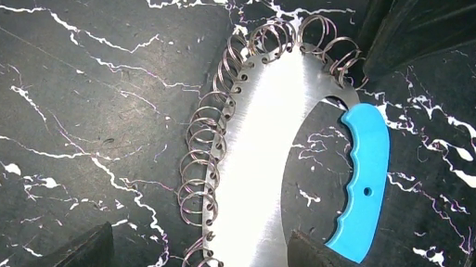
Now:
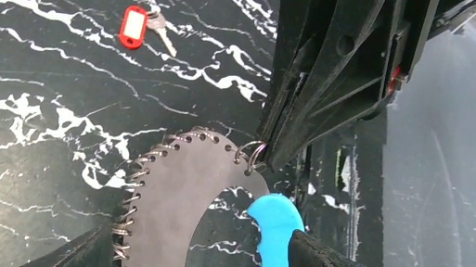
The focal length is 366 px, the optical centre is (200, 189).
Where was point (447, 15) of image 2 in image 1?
out of view
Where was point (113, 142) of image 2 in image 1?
[284, 18]
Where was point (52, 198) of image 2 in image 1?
[201, 77]
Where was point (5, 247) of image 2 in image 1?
[143, 124]
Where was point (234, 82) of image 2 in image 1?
out of view
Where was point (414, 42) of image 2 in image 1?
moved
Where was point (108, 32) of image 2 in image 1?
out of view
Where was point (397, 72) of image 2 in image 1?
moved
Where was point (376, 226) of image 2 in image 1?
out of view
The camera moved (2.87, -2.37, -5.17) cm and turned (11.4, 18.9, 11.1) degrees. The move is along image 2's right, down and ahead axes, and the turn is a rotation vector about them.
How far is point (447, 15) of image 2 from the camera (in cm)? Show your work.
Match in image 1: out of view, so can't triangulate
Depth by eye ≈ 37.7 cm
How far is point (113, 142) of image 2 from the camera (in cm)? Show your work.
Match in image 1: (284, 18)
Lens distortion: small
Corrected for the turn = (284, 18) rotated by (-11.4, -18.9, -11.1) degrees = (135, 101)
Parallax in y = 101 − 142 = -41 px
Pixels from centre = 101 − 189 = -88 px
Depth = (focal length × move down − pixels from centre × move ahead) ÷ parallax = (366 × (-2.37) − (-88) × (-5.17)) ÷ (-41) = (-867.42 − 454.96) ÷ (-41) = -1322.38 ÷ (-41) = 32.3 cm
